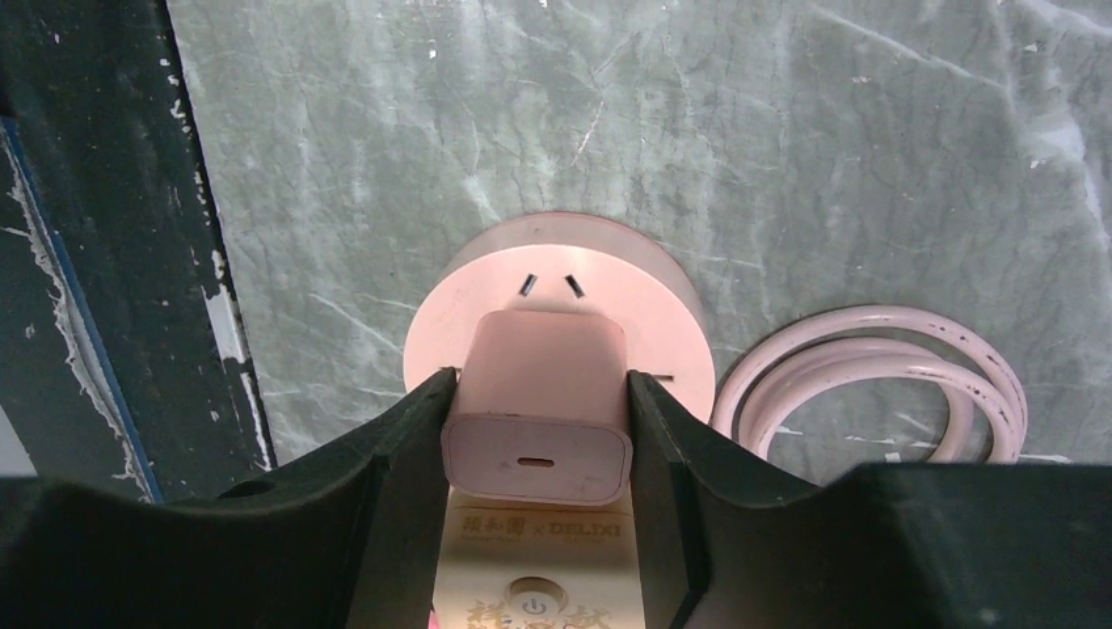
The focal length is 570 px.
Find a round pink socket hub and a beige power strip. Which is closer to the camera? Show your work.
Round pink socket hub: at (557, 261), depth ≈ 16.4 cm
Beige power strip: at (538, 560), depth ≈ 13.4 cm
Depths: 13.4 < 16.4
Closer to the camera: beige power strip
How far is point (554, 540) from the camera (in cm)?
13.6
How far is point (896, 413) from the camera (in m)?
0.208
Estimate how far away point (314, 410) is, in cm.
23.6
